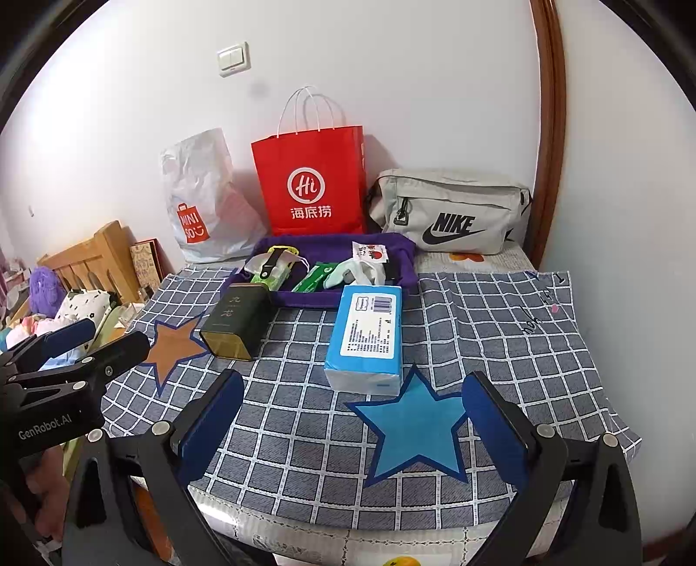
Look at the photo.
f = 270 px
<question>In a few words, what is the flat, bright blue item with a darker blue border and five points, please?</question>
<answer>A blue star</answer>
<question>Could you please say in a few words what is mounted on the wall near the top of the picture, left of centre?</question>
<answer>A light switch</answer>
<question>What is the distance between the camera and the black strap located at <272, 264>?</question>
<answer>49.3 cm.</answer>
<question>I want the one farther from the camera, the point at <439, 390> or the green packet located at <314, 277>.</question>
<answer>The green packet located at <314, 277>, I'd say.</answer>
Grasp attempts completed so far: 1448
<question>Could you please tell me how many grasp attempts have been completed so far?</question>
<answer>So far, 1448 grasp attempts have been completed.</answer>
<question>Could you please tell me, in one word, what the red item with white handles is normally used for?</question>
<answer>Carrying</answer>
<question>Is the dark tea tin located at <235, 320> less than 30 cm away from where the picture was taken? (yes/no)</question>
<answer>No</answer>
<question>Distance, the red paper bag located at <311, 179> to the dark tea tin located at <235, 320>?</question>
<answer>roughly 34.0 cm</answer>
